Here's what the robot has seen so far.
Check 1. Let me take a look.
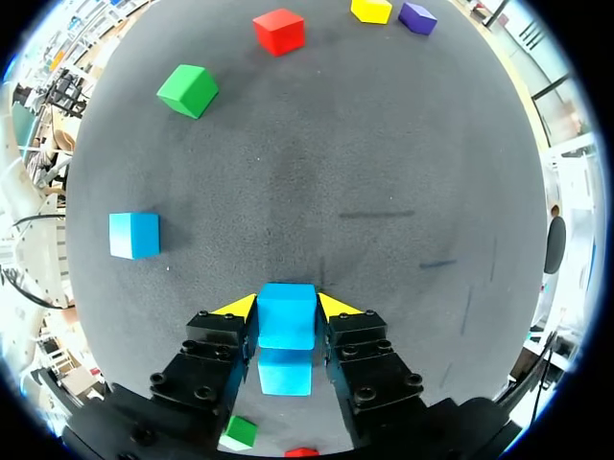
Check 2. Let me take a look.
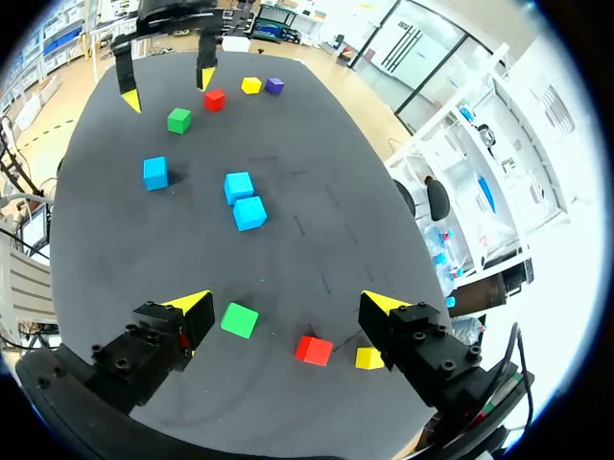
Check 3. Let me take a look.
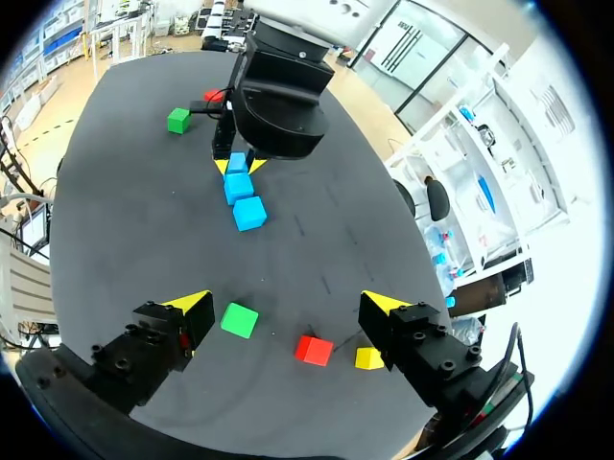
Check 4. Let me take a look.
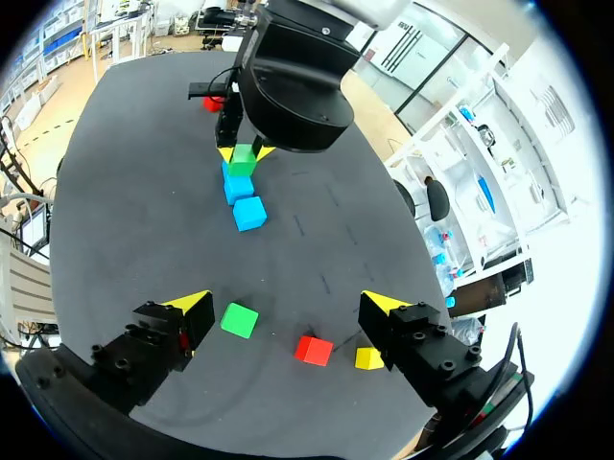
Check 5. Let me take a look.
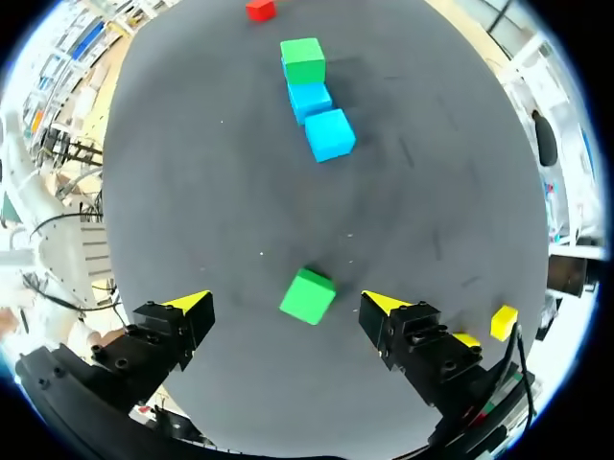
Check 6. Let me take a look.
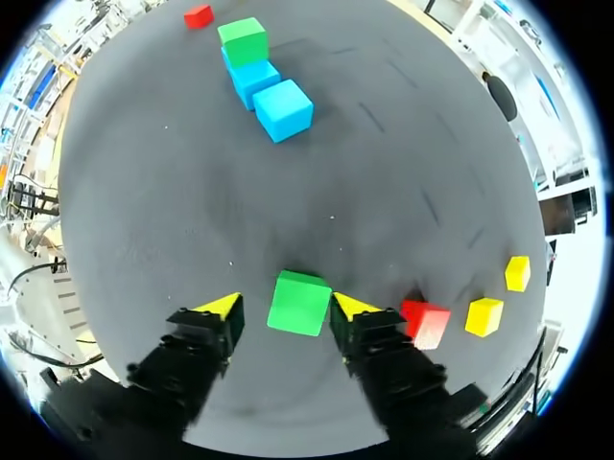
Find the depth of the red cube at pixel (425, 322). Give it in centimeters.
10.0 cm
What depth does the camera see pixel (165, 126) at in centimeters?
14.2 cm
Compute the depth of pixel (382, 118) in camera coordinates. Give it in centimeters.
14.4 cm
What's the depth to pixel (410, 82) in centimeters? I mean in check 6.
15.0 cm
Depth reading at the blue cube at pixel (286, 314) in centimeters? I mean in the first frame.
8.9 cm
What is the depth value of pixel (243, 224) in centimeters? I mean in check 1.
12.3 cm
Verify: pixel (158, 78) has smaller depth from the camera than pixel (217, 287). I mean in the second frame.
no
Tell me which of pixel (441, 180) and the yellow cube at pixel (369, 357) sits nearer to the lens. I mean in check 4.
the yellow cube at pixel (369, 357)
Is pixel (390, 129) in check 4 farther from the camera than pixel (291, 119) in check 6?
yes
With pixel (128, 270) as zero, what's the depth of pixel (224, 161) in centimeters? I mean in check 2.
11.1 cm
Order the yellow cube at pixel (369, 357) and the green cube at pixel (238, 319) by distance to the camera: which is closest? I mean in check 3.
the green cube
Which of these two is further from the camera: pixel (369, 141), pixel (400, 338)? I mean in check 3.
pixel (369, 141)
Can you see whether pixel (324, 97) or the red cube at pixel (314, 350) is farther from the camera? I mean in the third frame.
pixel (324, 97)
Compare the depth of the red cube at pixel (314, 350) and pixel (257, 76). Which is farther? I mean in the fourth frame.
the red cube at pixel (314, 350)
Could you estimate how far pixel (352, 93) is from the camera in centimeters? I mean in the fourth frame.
240.3 cm
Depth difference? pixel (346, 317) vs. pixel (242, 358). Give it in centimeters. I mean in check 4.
7.0 cm
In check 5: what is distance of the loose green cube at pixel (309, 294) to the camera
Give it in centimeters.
13.4 cm
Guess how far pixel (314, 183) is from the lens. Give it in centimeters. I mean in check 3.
33.2 cm
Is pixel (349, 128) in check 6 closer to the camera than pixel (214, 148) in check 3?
yes
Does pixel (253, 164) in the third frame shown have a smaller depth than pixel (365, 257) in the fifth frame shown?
no
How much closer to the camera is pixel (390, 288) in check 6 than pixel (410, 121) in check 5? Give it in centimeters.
2.4 cm
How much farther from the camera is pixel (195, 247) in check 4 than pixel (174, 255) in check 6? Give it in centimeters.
8.6 cm
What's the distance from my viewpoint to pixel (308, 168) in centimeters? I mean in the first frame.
12.1 cm
